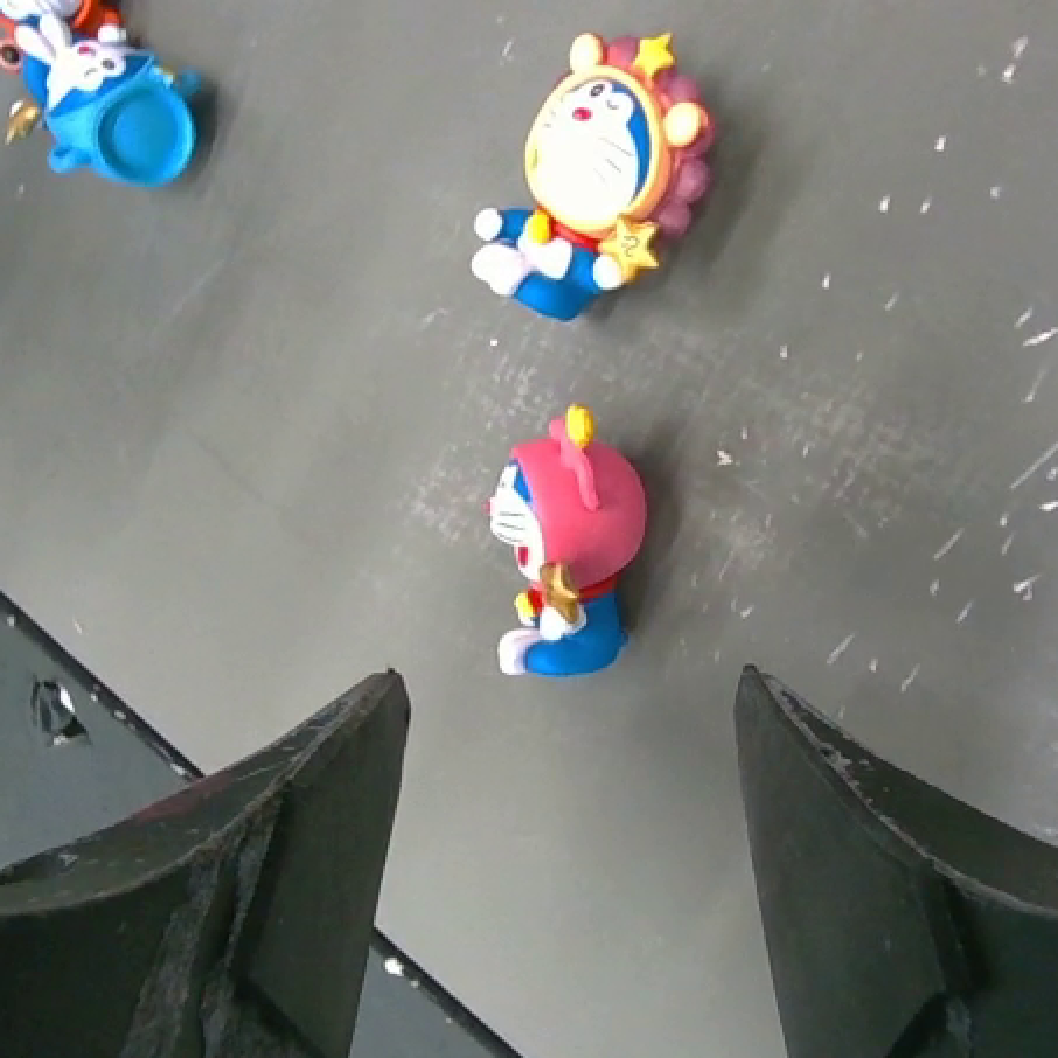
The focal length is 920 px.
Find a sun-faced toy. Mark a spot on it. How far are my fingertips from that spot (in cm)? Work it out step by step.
Where the fingertips would meet: at (570, 692), depth ≈ 14.9 cm
Sun-faced toy: at (622, 134), depth ≈ 15.0 cm
Ahead = object depth − fingertip depth = 15.0 − 14.9 = 0.1 cm
Right of the fingertips ≈ 0.9 cm
Down from the fingertips ≈ -9.2 cm
Straight-line distance = √(ahead² + right² + down²) = √(0.1² + 0.9² + (-9.2)²) = 9.2 cm
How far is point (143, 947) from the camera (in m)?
0.06
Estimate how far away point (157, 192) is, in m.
0.23
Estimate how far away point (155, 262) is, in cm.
22.7
